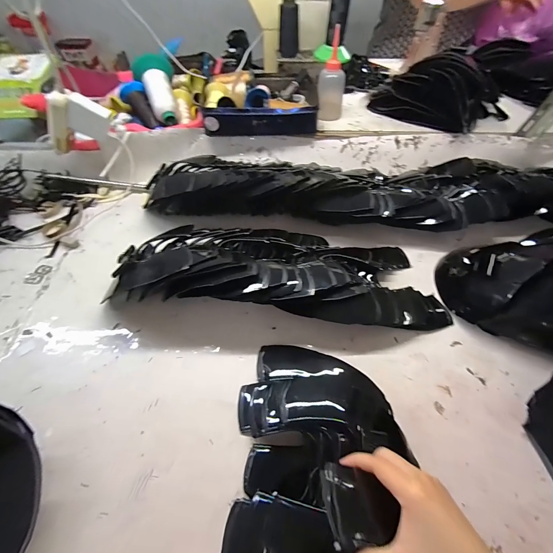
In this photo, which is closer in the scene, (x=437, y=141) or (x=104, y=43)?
(x=437, y=141)

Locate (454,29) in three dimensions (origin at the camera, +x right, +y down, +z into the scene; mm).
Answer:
(570, -789, 910)

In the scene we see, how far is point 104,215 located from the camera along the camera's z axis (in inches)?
24.09

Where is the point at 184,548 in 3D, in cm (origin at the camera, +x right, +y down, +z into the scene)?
(-9.2, 27.3, 29.6)

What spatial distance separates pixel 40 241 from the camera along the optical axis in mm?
575

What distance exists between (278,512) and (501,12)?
1.301 m

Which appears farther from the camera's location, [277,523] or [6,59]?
[6,59]

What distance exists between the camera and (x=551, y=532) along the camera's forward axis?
11.53 inches

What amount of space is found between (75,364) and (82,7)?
76.29 inches

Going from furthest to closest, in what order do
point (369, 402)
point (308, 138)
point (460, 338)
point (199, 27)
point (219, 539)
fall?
point (199, 27)
point (308, 138)
point (460, 338)
point (369, 402)
point (219, 539)

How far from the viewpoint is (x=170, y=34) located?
148.9cm

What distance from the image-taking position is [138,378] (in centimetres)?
40.3

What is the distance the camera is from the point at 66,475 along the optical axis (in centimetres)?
33.8

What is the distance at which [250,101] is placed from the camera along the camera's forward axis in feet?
2.152

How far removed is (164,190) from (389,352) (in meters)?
0.517

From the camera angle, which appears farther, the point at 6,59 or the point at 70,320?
the point at 6,59

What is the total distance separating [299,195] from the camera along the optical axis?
550 mm

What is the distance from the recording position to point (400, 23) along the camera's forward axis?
966 mm

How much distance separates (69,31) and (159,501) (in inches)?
83.74

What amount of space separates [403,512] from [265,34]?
3.122 ft

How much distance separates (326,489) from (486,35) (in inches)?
49.77

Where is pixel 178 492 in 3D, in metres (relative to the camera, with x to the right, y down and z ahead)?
(-0.108, 0.239, 0.327)

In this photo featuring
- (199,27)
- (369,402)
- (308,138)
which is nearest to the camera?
(369,402)
